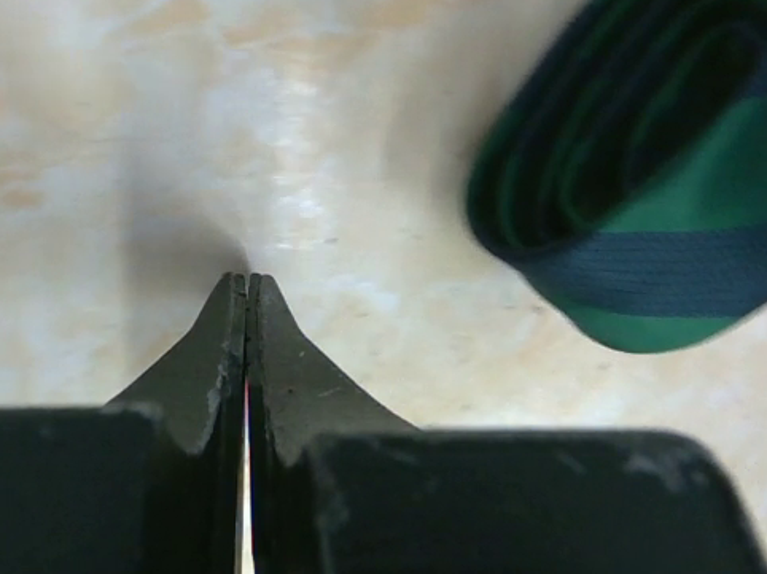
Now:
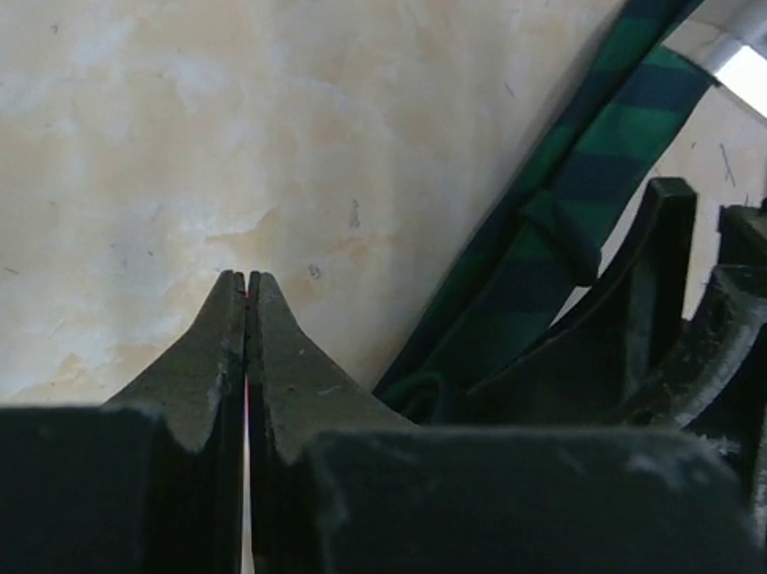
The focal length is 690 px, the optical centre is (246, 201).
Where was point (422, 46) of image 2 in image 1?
out of view
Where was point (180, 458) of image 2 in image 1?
on the gripper
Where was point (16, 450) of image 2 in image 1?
on the gripper
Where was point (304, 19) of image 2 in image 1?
out of view
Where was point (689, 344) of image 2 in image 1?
moved
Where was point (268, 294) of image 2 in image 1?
on the gripper
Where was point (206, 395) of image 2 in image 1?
on the gripper
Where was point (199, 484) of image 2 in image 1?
on the gripper
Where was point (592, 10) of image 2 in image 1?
out of view
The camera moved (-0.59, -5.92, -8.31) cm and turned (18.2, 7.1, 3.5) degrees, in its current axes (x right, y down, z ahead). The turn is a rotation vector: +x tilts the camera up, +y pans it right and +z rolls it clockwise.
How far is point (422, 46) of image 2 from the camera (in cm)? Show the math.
In image 1: out of view, so can't triangulate
Depth ≈ 26.0 cm
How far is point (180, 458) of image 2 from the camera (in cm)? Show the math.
In image 1: it moves with the camera, so can't triangulate
Depth ≈ 4.0 cm
